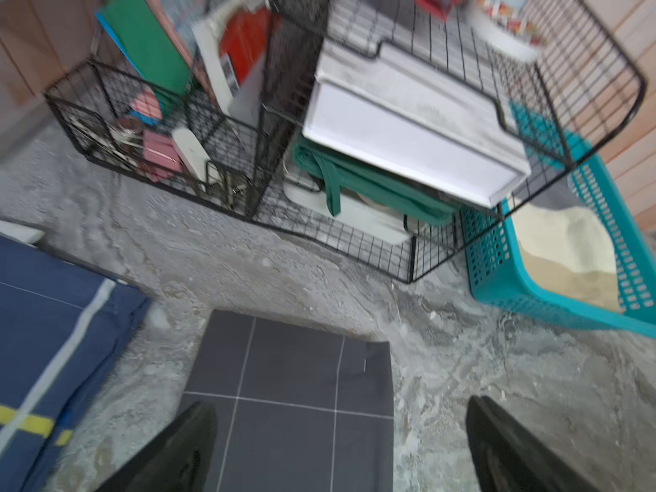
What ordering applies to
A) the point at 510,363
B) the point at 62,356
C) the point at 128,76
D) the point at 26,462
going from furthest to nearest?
the point at 510,363
the point at 128,76
the point at 62,356
the point at 26,462

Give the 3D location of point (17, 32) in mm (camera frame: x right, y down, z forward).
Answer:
(-355, -230, 338)

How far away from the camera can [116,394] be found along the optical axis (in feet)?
0.76

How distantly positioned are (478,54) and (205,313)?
32.6 centimetres

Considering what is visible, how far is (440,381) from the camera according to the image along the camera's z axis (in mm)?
299

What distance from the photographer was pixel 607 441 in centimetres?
31.8

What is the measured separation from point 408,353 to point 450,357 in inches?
2.18

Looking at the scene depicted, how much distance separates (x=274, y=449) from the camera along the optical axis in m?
0.23

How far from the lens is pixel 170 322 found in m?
0.26

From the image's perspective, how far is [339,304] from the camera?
1.017 ft

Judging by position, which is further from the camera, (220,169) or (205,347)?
(220,169)

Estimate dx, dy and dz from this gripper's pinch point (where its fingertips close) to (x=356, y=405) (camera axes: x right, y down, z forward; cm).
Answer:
(2.1, 8.7, 15.8)

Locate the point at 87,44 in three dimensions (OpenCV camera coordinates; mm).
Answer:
(-346, -273, 420)

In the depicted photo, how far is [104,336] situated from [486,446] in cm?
27.9

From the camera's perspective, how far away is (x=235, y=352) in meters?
0.25

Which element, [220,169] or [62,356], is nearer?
[62,356]

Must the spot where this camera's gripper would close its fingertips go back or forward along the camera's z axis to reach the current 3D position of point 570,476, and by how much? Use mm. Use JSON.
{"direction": "back", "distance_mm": 39}

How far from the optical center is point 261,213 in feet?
1.11

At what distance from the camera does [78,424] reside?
0.22 metres

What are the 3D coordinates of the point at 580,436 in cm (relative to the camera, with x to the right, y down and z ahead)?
(30.6, 21.5, 31.2)

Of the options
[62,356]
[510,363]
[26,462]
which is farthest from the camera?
[510,363]

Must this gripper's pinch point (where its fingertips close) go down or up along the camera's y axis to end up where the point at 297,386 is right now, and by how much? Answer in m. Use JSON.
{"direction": "down", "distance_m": 0.069}

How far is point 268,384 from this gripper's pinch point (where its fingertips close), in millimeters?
176

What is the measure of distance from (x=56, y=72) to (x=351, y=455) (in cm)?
57.0

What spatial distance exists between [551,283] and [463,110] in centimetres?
29.7

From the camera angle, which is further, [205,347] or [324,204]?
[324,204]

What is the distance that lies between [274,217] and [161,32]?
0.22 metres
